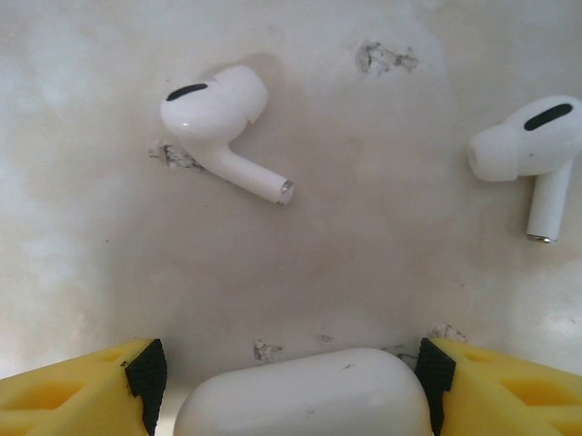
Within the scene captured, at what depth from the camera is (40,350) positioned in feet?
0.308

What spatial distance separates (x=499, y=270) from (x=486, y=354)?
2.2 centimetres

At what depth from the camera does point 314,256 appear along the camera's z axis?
0.089 m

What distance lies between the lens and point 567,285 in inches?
3.52

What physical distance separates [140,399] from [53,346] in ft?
0.107

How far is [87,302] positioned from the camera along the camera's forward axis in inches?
3.61

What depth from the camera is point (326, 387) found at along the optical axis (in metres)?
0.073

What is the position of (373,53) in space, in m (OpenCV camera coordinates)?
(0.019, -0.039, 0.082)

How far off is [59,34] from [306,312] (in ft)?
0.291

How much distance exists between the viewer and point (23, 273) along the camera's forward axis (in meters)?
0.091

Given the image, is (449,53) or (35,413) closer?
(35,413)

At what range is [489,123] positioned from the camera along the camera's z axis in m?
0.084

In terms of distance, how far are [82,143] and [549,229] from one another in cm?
11.2

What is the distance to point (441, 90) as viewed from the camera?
8.3 cm

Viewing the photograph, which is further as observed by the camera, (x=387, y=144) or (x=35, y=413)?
(x=387, y=144)

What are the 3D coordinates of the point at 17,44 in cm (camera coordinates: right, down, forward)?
(-6.4, -4.1, 8.2)

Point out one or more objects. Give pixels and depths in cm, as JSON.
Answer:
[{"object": "white charging case", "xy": [300, 398], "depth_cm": 7.2}]

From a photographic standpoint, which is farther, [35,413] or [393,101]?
[393,101]
